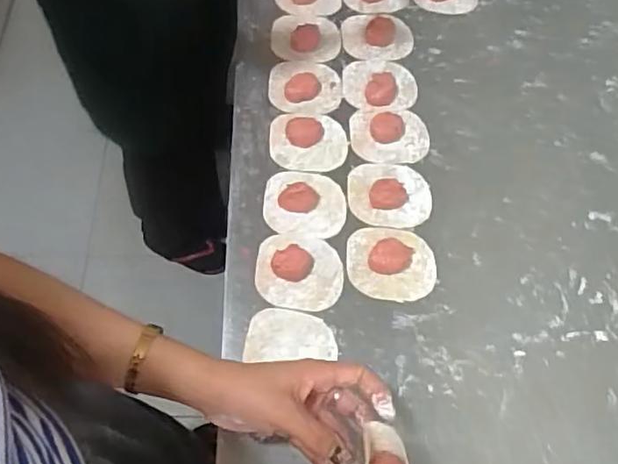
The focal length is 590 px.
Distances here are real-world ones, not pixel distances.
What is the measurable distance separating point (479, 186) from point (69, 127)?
5.150ft

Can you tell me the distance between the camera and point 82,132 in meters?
1.855

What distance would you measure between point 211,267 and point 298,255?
89.3 centimetres

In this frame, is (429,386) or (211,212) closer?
(429,386)

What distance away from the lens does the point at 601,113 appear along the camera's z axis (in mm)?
696

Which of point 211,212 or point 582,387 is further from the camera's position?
point 211,212

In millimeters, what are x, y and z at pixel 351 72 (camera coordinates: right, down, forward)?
(51, -192, 712)

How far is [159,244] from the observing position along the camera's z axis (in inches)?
54.27

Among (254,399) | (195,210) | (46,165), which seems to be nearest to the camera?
(254,399)

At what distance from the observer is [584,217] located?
0.632m

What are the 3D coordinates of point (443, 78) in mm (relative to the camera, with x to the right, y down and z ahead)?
(160, -184, 716)

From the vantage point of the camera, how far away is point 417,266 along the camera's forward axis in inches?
23.47

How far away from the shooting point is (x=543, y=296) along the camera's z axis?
1.922 feet

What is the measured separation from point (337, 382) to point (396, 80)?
1.309 feet

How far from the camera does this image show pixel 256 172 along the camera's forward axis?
0.647 metres

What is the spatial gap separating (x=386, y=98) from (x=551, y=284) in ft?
0.882

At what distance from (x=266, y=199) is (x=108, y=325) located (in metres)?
0.257

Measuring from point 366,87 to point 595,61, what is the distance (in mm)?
280

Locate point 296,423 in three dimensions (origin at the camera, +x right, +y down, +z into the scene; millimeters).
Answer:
(-9, 132, 408)

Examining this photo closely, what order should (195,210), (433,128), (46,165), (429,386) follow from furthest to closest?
(46,165) → (195,210) → (433,128) → (429,386)

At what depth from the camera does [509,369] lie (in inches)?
21.77

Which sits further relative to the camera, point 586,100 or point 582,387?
point 586,100

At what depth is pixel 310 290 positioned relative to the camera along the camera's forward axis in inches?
22.86
